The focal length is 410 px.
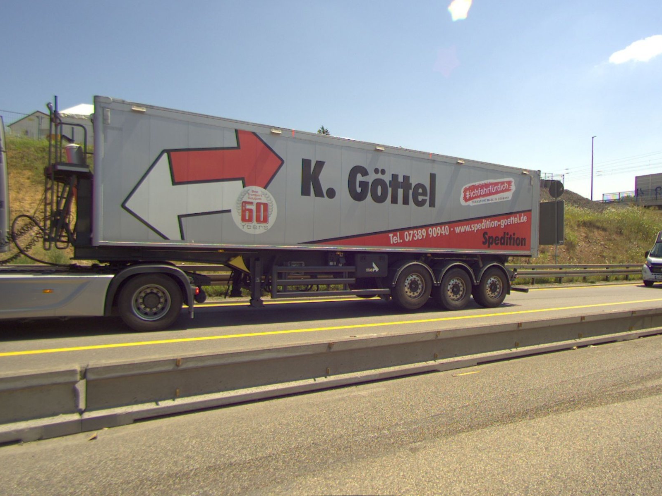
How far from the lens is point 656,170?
5623 cm

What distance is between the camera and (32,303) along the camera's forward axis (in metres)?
6.37

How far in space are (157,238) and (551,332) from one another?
6601 mm

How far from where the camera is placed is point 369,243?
8919 mm

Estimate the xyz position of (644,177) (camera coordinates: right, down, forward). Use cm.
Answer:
(4679, -1011, 5794)

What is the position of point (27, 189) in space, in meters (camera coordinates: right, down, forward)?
(-5.88, -1.08, 8.32)

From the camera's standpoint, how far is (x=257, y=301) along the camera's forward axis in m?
10.4

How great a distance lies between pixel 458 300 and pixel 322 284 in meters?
3.49

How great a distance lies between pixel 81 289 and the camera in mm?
6727

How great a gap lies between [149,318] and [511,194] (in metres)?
9.14

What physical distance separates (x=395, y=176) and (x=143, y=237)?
5.20 metres

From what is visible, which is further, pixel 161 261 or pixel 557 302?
pixel 557 302

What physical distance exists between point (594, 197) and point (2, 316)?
199ft

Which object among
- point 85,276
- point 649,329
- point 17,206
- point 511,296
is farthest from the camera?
point 511,296

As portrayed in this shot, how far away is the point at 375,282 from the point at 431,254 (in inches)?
75.0

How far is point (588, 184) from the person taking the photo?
52.6m

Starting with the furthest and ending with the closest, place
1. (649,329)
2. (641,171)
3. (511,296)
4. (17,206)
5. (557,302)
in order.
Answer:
(641,171) > (511,296) > (557,302) > (17,206) > (649,329)

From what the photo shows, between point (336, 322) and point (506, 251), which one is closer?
point (336, 322)

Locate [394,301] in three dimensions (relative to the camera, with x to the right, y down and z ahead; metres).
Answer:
(1.72, 1.38, 10.97)

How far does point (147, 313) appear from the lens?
341 inches

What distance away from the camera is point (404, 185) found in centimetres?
923

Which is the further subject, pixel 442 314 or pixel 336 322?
pixel 442 314

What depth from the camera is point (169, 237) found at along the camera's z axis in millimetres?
7201
